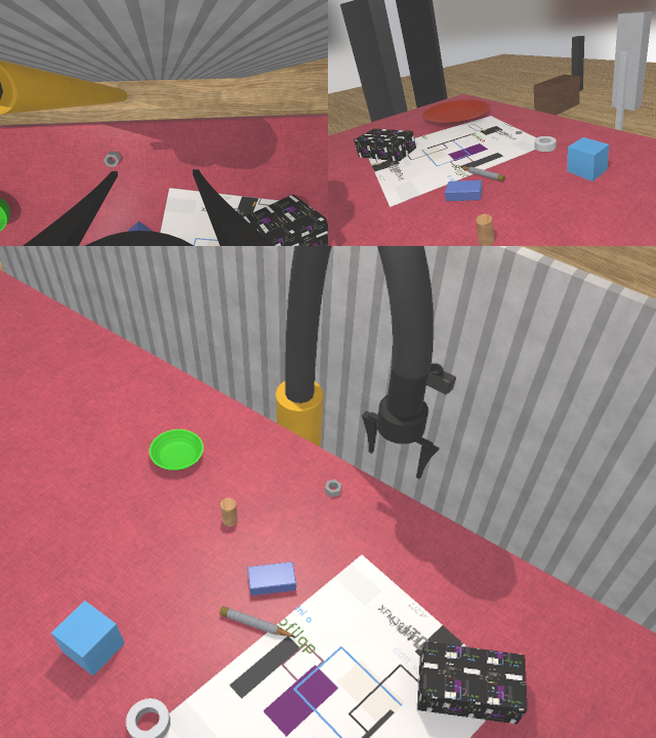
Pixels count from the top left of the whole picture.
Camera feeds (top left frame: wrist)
Which object lies further away from the lens, the surface at x=256, y=195 or the nut seen at x=110, y=161?
[1] the surface at x=256, y=195
[2] the nut seen at x=110, y=161
1
Guess how far the box seen at x=290, y=223 is from the lens.
[1] 0.069 m
[2] 0.126 m
[3] 0.228 m
[4] 0.038 m
3
How much is the distance from the box seen at x=290, y=223 to the nut seen at x=110, y=161?
[1] 0.384 m
[2] 0.571 m
[3] 0.850 m
1
In three-dimensional space, how far apart are the surface at x=267, y=46 and the surface at x=200, y=56?
[1] 0.092 m
[2] 0.053 m
[3] 0.161 m
[4] 0.030 m
3
In terms of depth, which comes first from the camera: the surface at x=200, y=56 or the surface at x=115, y=51?
[1] the surface at x=115, y=51
[2] the surface at x=200, y=56
1
Range to the surface at x=267, y=46?
[1] 0.162 m
[2] 0.287 m
[3] 0.092 m
[4] 0.052 m
2
Estimate the camera's range to the surface at x=214, y=57.
[1] 0.135 m
[2] 0.354 m
[3] 0.572 m
[4] 0.219 m
2
Please give distance of the surface at x=115, y=51 from the surface at x=256, y=195.
[1] 1.755 m
[2] 0.258 m
[3] 0.489 m
[4] 0.926 m
3
